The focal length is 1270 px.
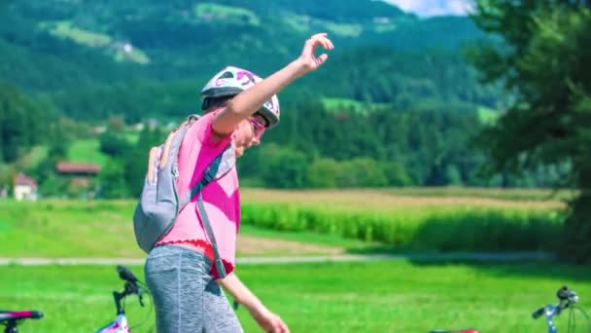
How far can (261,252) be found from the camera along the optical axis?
45.3 meters

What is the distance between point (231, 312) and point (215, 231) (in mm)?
307

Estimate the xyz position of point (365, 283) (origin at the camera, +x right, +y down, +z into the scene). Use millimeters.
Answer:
(1689, 2808, 30422)

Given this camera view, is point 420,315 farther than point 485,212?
No

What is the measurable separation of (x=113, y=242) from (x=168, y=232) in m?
44.1

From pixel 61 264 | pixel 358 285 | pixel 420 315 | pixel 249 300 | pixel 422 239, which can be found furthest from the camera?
pixel 422 239

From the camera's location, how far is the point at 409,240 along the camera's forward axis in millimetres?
48969

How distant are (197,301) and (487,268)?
31.7m

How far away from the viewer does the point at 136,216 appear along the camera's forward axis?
4621mm

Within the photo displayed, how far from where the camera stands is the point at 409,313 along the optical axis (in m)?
18.2

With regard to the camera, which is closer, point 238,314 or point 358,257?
point 238,314

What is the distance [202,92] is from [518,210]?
46963 mm

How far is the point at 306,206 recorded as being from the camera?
58719 mm

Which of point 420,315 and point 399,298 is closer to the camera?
point 420,315

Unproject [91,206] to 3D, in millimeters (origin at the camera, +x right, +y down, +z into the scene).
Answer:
(-10600, 2100, 66062)

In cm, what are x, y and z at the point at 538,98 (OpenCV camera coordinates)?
(722, -200, 3762)

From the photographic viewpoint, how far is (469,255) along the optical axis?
4209 centimetres

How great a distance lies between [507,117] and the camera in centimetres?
3866

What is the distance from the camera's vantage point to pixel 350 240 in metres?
52.9

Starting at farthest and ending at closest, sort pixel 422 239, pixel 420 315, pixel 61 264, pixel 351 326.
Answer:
pixel 422 239 > pixel 61 264 > pixel 420 315 > pixel 351 326

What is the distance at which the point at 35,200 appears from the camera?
245ft

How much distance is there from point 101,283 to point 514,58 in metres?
15.7

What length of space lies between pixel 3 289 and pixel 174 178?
20.6 metres
